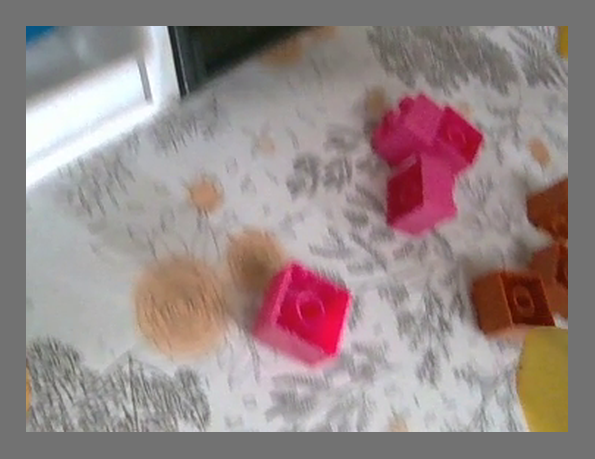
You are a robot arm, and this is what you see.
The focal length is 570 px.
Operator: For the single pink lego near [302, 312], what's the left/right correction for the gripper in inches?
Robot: Right: 0.6 in.
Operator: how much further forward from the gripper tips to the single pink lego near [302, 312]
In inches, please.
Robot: ~4.6 in.
